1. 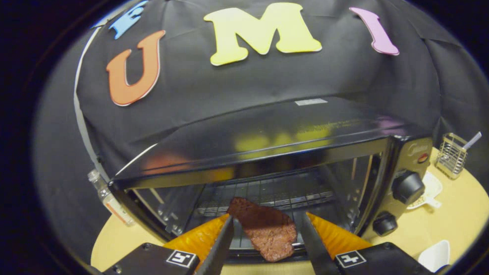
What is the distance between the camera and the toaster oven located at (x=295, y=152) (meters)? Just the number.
0.083
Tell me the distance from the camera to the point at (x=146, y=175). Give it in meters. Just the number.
0.106
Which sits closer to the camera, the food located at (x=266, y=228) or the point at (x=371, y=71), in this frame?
food located at (x=266, y=228)
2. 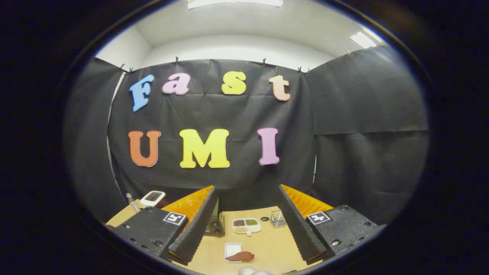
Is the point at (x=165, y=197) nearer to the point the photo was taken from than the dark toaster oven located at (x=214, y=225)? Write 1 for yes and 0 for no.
0
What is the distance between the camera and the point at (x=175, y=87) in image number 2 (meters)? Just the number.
0.752
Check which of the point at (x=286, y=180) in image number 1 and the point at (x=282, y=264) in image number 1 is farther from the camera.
point at (x=286, y=180) in image number 1
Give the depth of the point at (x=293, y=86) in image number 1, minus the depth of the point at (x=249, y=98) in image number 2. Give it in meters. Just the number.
-0.437
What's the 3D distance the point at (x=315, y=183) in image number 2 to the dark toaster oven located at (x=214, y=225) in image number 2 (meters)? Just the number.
0.859
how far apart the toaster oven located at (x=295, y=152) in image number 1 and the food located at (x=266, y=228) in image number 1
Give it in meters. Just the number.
0.134
